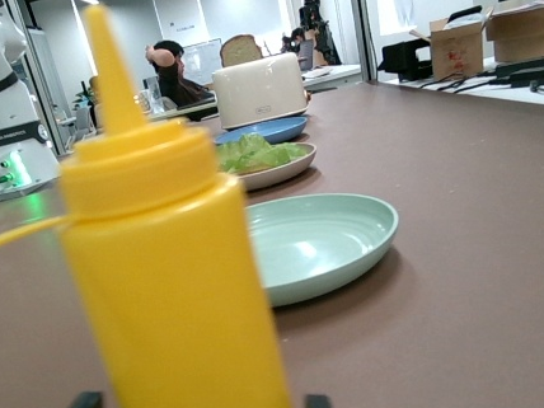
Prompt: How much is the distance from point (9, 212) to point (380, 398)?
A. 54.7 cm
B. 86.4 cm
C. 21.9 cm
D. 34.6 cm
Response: B

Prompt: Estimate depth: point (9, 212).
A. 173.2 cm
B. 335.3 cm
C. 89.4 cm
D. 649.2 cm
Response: C

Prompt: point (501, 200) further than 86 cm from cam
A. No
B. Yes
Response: A

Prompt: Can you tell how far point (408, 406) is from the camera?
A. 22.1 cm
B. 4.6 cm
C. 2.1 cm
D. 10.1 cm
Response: A

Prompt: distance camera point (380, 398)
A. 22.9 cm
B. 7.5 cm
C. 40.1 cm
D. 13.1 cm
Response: A

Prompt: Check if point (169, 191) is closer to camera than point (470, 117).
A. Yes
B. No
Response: A

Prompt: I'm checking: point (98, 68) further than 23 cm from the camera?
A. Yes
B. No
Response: B

